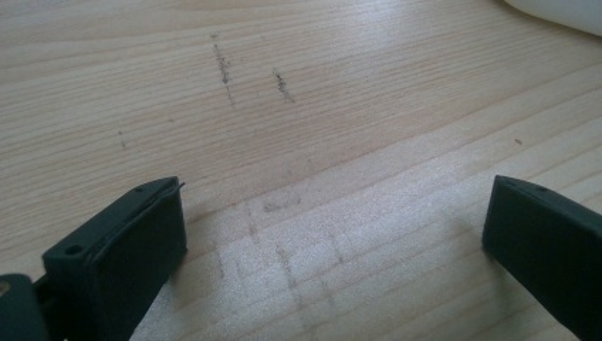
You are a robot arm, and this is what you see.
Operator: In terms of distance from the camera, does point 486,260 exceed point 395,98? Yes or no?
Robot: No.
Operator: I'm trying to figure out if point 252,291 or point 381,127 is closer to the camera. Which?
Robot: point 252,291
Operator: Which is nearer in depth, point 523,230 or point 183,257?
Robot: point 523,230
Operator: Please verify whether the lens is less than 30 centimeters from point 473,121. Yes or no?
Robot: Yes.
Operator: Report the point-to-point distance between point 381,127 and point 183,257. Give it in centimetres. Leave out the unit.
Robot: 8.3
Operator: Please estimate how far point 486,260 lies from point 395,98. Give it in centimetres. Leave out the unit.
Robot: 6.6
